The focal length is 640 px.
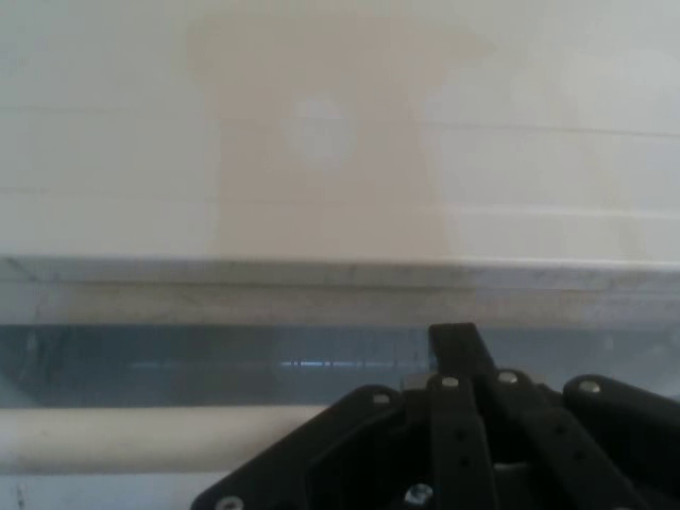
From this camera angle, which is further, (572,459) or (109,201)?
(109,201)

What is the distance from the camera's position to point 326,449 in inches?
4.61

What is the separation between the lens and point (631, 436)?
13.0 cm

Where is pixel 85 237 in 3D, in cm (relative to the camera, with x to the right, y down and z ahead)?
(-7.4, -0.5, 18.8)

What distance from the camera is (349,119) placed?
219mm

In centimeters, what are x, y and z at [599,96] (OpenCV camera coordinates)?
(9.4, -5.7, 23.4)

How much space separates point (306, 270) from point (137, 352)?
0.311 metres

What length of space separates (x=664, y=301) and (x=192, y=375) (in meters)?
0.336

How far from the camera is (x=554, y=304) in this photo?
224mm

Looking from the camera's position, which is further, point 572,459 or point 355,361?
point 355,361

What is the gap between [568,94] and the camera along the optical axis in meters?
0.233

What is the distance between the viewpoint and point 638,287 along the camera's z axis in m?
0.217

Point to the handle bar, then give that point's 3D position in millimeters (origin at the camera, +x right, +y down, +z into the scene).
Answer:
(160, 438), at (-49, 51, 178)

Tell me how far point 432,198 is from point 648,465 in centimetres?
10.4

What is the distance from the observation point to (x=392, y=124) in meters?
0.219

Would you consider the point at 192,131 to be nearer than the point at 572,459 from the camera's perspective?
No

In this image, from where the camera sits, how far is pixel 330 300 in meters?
0.213

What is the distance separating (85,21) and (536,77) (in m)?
0.161
